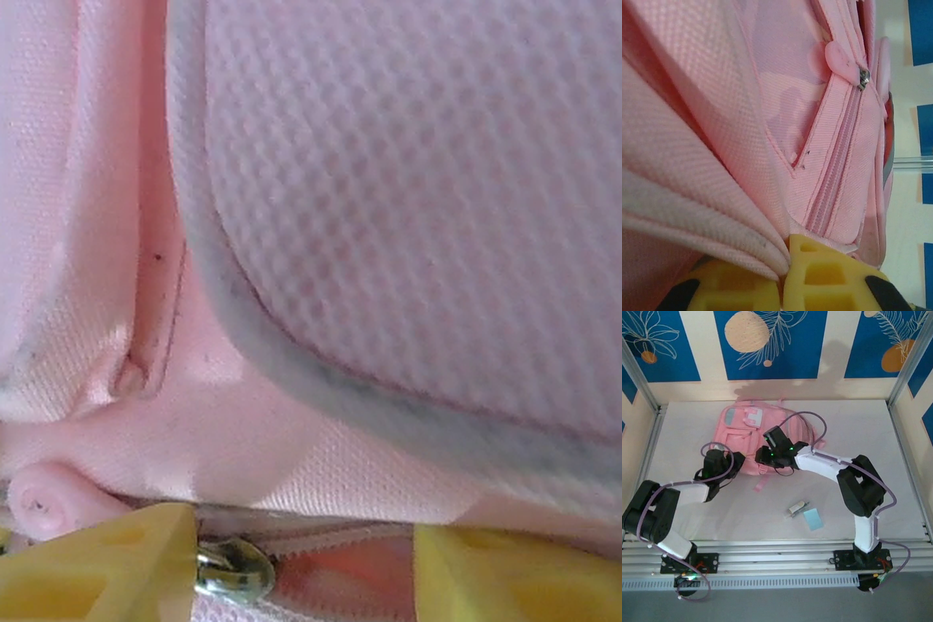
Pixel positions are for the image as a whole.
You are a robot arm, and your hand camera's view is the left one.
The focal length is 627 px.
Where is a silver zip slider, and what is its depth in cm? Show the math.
Pixel: (233, 570)
Endpoints: (197, 571), (274, 571)
Span in the image = 274 - 197 = 77 px
Physical span ≈ 1.1 cm
Distance from the camera = focal length * physical span / span in the image = 627 * 1.1 / 77 = 9.0 cm
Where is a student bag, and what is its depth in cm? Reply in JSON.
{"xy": [476, 169], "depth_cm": 6.4}
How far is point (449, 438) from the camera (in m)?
0.065
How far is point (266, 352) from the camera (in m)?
0.072
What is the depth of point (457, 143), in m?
0.064
